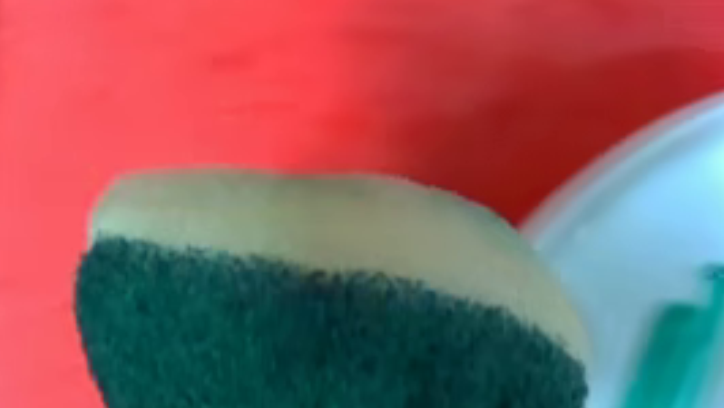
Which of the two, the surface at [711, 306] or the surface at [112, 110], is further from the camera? The farther one is the surface at [711, 306].
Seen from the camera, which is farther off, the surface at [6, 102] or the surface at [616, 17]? Farther: the surface at [616, 17]
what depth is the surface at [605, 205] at Around 18.9 centimetres.
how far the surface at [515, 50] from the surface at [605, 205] About 3.8 centimetres.
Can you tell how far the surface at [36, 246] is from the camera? Close to 16.1 centimetres.
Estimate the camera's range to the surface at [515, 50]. That's 18.0 centimetres.
